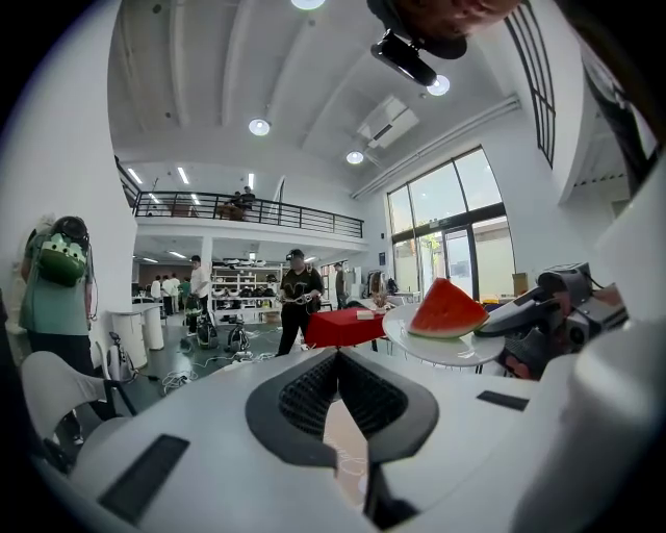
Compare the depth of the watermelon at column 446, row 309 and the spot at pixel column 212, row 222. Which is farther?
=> spot at pixel column 212, row 222
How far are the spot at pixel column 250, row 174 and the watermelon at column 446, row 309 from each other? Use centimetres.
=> 641.1
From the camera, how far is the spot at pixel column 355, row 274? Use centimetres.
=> 598.7
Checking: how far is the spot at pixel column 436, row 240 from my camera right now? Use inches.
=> 165.0
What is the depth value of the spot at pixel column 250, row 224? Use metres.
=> 4.009
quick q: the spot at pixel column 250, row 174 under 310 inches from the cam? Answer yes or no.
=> yes
